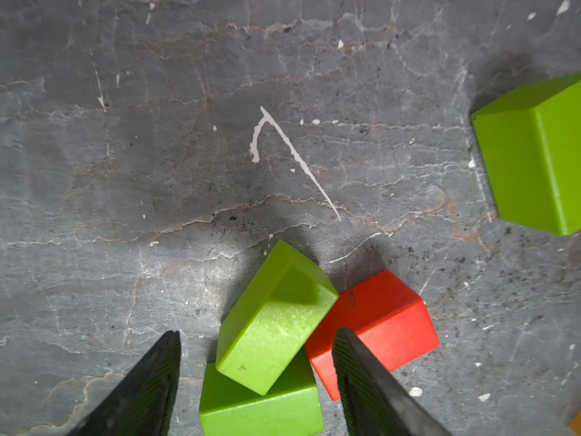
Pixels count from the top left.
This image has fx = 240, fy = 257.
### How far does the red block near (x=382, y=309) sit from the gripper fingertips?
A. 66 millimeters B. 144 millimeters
A.

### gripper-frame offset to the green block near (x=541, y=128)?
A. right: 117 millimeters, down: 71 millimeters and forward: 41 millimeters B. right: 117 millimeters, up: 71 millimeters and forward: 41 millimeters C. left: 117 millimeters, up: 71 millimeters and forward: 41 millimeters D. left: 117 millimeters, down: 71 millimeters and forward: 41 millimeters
B.

